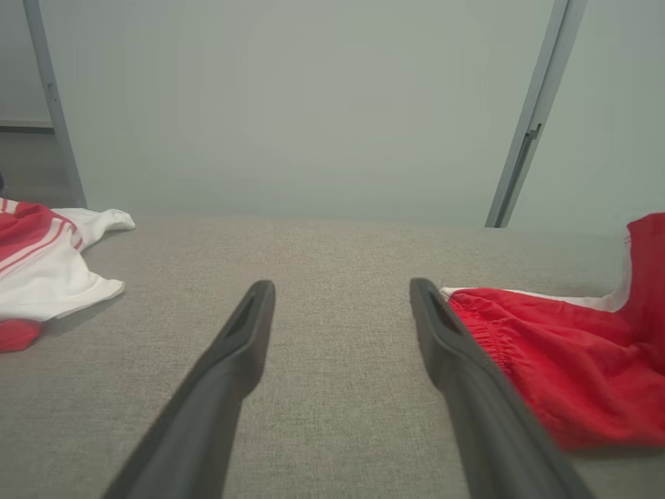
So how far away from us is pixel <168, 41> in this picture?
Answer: approximately 632 millimeters
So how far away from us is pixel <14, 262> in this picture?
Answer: approximately 284 millimeters
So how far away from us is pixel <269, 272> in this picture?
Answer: approximately 347 millimeters
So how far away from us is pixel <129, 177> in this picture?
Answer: approximately 746 millimeters
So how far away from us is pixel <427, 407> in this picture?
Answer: approximately 223 millimeters
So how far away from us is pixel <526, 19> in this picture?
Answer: approximately 650 millimeters
